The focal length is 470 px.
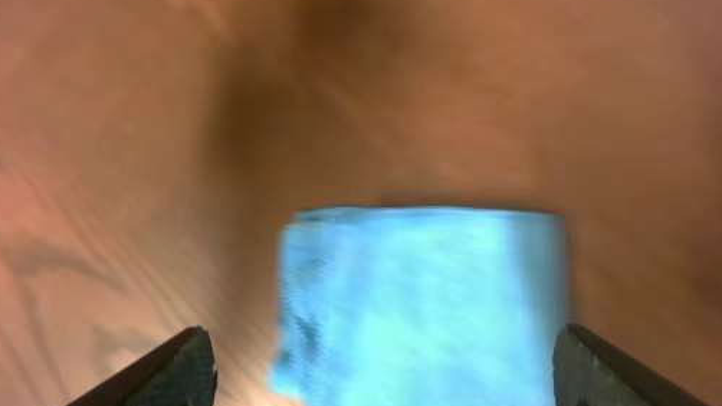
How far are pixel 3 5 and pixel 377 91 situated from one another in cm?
33.9

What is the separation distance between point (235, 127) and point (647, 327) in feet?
0.98

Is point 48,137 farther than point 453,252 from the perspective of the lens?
Yes

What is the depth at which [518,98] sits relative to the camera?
314mm

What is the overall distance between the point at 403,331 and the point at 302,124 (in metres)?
0.16

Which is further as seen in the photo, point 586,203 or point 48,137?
point 48,137

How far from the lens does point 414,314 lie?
0.834 ft

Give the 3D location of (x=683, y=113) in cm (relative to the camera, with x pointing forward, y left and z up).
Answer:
(29.5, -21.2, 5.9)

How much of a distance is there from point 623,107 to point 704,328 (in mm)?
144

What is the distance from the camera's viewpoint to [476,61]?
325 millimetres

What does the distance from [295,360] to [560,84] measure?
0.25m

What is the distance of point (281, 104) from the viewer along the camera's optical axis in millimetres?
340

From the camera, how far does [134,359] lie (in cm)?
31.2

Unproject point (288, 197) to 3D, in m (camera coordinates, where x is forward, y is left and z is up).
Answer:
(0.322, 0.049, 0.004)

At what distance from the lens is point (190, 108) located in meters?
0.35

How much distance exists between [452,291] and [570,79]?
17.2 cm

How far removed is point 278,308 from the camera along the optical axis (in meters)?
0.30

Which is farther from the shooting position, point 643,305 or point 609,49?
point 609,49

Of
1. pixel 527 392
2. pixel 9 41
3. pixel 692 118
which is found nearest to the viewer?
pixel 527 392

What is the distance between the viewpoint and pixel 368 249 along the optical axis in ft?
0.88

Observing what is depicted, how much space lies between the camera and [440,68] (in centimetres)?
32.8

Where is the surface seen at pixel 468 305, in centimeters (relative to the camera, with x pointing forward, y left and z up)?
(25.0, -5.8, -5.5)

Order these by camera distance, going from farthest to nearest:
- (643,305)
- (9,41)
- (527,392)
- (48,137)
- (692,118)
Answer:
(9,41)
(48,137)
(692,118)
(643,305)
(527,392)
